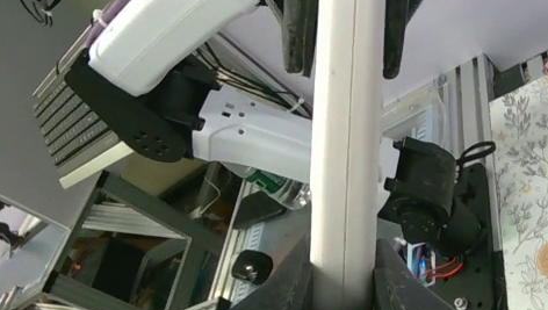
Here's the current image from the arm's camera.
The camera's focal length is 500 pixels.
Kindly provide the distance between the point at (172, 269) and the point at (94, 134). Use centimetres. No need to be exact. 213cm.
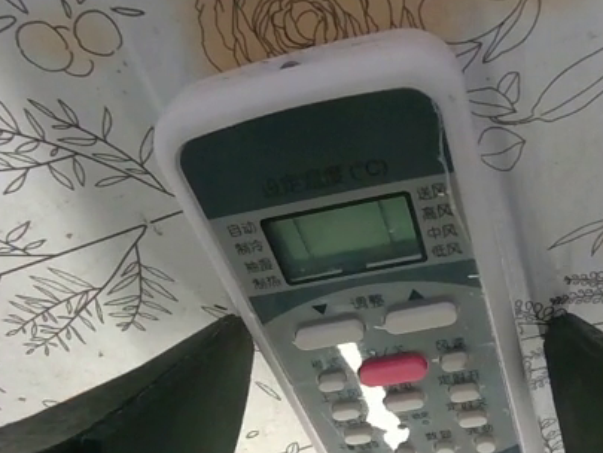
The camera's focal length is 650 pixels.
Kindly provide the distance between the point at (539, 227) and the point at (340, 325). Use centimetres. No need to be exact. 5cm.
